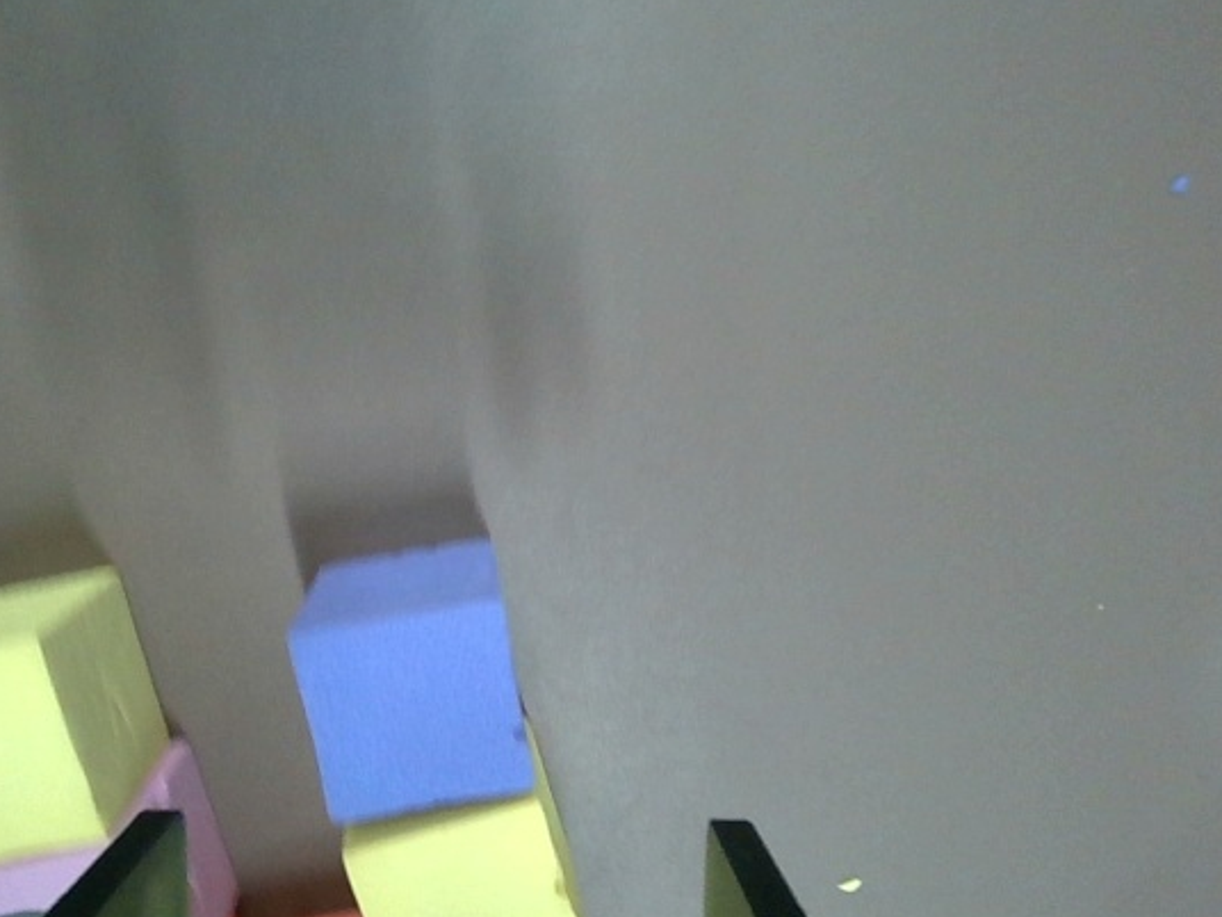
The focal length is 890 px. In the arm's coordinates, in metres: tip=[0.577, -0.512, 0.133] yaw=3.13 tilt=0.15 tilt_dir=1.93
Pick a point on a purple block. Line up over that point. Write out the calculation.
Purple block: at (397, 635)
Where the gripper would land: (450, 698)
Gap right in the picture ≈ -0.013 m
Gap up in the picture ≈ 0.019 m
Picture right, in the arm's axes = (cos(yaw), sin(yaw)) = (cos(3.13), sin(3.13)) = (-1.000, 0.012)
Picture up, in the arm's axes = (-sin(yaw), cos(yaw)) = (-0.012, -1.000)
Move = gap right × picture right + gap up × picture up = -0.013 × (-1.000, 0.012) + 0.019 × (-0.012, -1.000) = (0.013, -0.019) m
Goal = tip + move = (0.577, -0.512) + (0.013, -0.019) = (0.590, -0.531) m
Length of the move = √(0.013² + (-0.019)²) = 0.023 m
Lined up before moving (within 0.02 m)? 0.023 ≥ 0.02, so no
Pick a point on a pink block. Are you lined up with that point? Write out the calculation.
Pink block: at (23, 886)
Where the gripper would land: (450, 698)
Gap right in the picture ≈ -0.124 m
Gap up in the picture ≈ -0.055 m
Picture right, in the arm's axes = (cos(yaw), sin(yaw)) = (cos(3.13), sin(3.13)) = (-1.000, 0.012)
Picture up, in the arm's axes = (-sin(yaw), cos(yaw)) = (-0.012, -1.000)
Move = gap right × picture right + gap up × picture up = -0.124 × (-1.000, 0.012) + (-0.055) × (-0.012, -1.000) = (0.125, 0.054) m
Goal = tip + move = (0.577, -0.512) + (0.125, 0.054) = (0.702, -0.458) m
Length of the move = √(0.125² + 0.054²) = 0.136 m
Lined up (within 0.02 m)? 0.136 ≥ 0.02, so no
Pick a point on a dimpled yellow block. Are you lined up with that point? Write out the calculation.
Dimpled yellow block: at (3, 724)
Where the gripper would land: (450, 698)
Gap right in the picture ≈ -0.122 m
Gap up in the picture ≈ -0.005 m
Picture right, in the arm's axes = (cos(yaw), sin(yaw)) = (cos(3.13), sin(3.13)) = (-1.000, 0.012)
Picture up, in the arm's axes = (-sin(yaw), cos(yaw)) = (-0.012, -1.000)
Move = gap right × picture right + gap up × picture up = -0.122 × (-1.000, 0.012) + (-0.005) × (-0.012, -1.000) = (0.122, 0.004) m
Goal = tip + move = (0.577, -0.512) + (0.122, 0.004) = (0.699, -0.508) m
Length of the move = √(0.122² + 0.004²) = 0.122 m
Lined up (within 0.02 m)? 0.122 ≥ 0.02, so no
